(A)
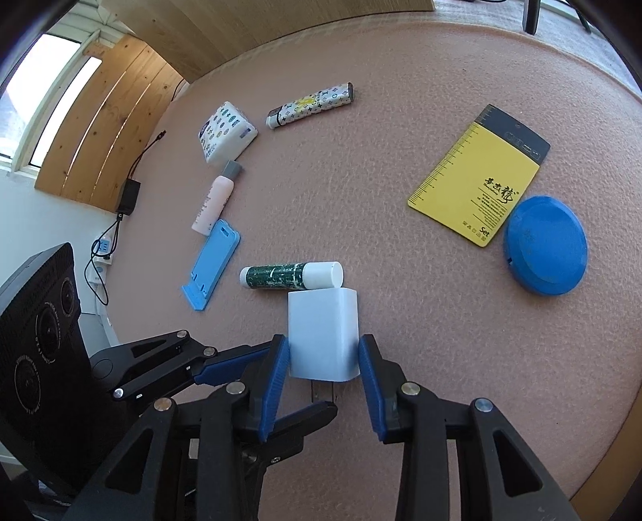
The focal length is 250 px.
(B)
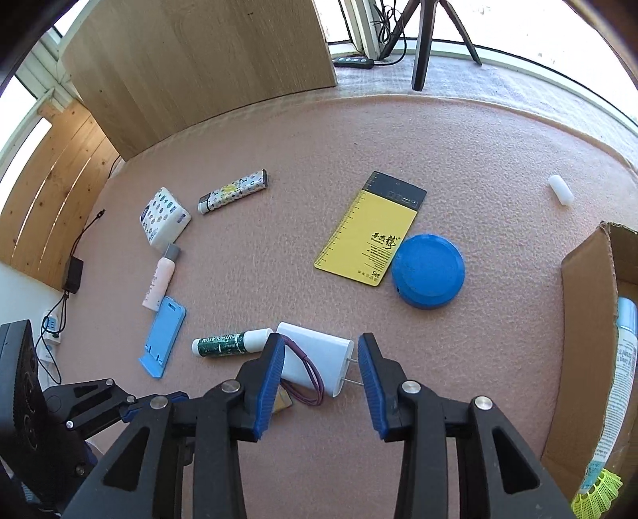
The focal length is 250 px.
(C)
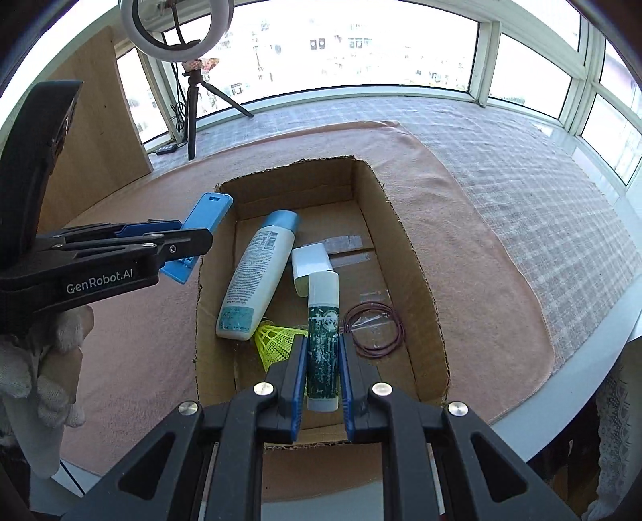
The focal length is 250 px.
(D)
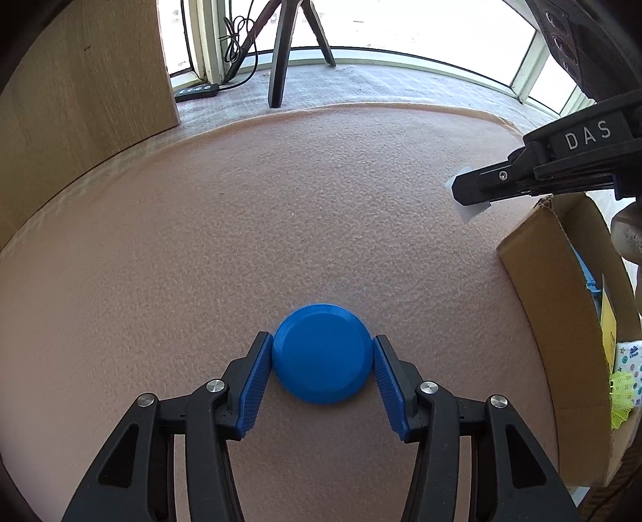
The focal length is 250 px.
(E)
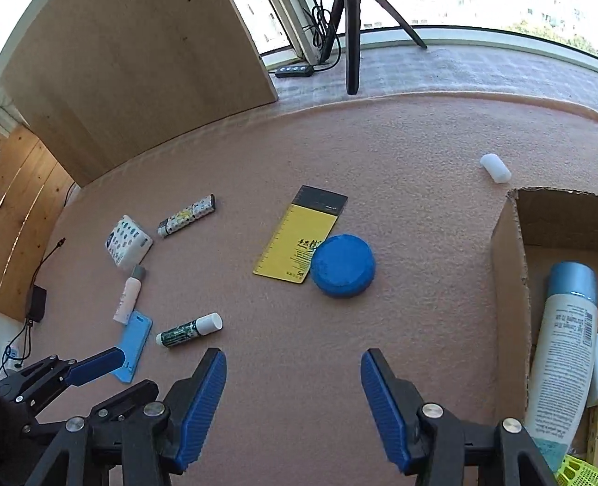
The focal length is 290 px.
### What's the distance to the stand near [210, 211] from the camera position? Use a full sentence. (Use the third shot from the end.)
The camera is separated from the stand near [210, 211] by 17.4 cm.

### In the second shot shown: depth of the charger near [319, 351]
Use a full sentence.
The charger near [319, 351] sits 13.8 cm from the camera.

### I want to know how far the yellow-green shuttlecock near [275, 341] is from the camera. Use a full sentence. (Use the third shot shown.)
The camera sees the yellow-green shuttlecock near [275, 341] at a depth of 17.0 cm.

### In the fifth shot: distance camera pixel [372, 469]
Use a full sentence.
From the lens, pixel [372, 469] is about 14.1 cm away.

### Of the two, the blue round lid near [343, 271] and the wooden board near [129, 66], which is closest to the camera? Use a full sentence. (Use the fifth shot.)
Between the blue round lid near [343, 271] and the wooden board near [129, 66], the one that comes first in depth is the blue round lid.

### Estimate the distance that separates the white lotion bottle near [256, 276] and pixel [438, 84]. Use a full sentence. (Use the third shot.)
The segment joining the white lotion bottle near [256, 276] and pixel [438, 84] has a length of 78.2 cm.

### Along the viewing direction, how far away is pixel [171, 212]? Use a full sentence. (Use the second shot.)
The depth of pixel [171, 212] is 21.7 cm.

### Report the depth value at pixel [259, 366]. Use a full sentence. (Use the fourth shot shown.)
Pixel [259, 366] sits 9.6 cm from the camera.

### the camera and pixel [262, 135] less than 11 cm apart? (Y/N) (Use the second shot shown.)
N

